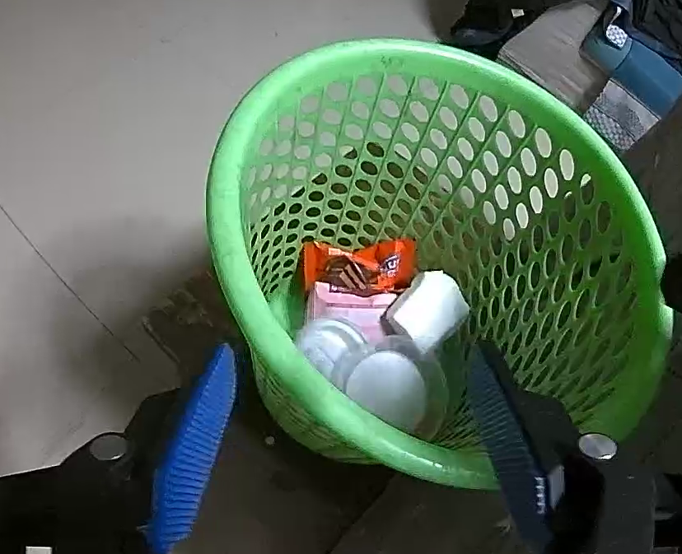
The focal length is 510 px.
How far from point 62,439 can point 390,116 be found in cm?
71.1

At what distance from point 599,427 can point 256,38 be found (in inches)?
50.96

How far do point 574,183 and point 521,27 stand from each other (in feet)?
3.647

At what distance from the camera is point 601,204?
30.7 cm

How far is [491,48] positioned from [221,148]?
133.5 cm

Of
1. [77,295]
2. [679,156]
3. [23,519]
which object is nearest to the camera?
[23,519]

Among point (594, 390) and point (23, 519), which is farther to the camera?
point (594, 390)

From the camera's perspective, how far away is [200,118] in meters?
1.065

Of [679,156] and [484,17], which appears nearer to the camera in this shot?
[679,156]

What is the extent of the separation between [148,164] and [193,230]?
0.190m

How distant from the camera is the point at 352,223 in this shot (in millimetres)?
433

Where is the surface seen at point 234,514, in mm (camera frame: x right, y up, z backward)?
(-163, -371, -713)

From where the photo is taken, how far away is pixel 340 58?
0.278m

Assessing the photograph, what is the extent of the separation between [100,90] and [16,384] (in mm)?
699

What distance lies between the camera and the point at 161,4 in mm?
1228

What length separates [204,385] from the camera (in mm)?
106

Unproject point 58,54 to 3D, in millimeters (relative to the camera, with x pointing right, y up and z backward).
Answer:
(-732, 549, -1061)

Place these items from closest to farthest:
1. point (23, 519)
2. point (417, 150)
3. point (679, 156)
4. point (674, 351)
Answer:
point (23, 519)
point (674, 351)
point (417, 150)
point (679, 156)

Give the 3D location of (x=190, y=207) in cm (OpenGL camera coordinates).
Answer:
(-29.4, 13.3, -95.5)

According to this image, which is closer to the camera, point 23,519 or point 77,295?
point 23,519

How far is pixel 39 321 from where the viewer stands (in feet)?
2.540

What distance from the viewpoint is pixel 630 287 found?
275 mm

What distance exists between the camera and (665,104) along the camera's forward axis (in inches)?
42.14
